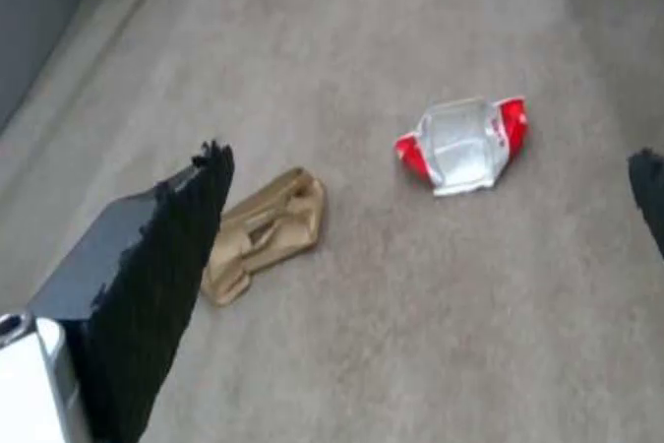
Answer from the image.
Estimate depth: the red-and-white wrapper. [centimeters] 54.4
